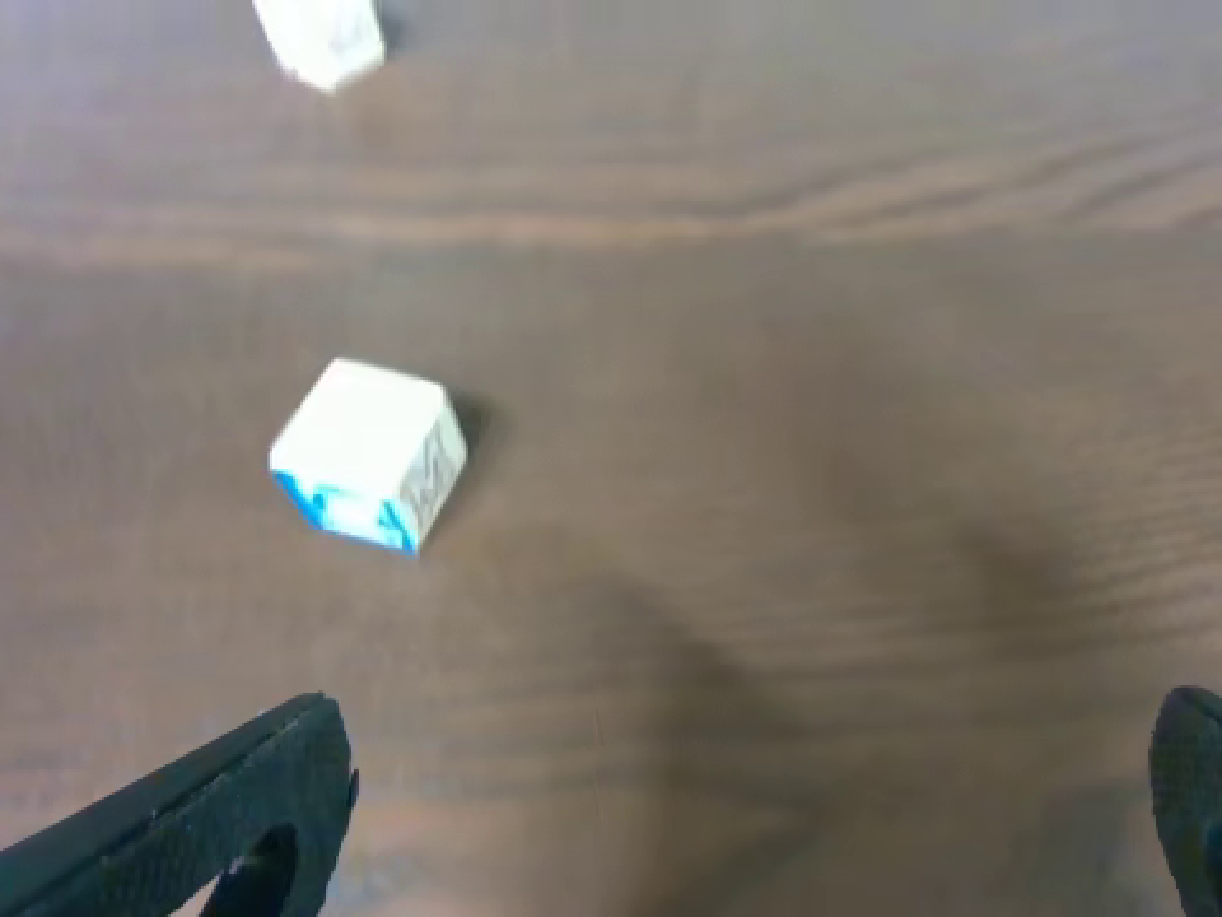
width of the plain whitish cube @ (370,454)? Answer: 4 centimetres
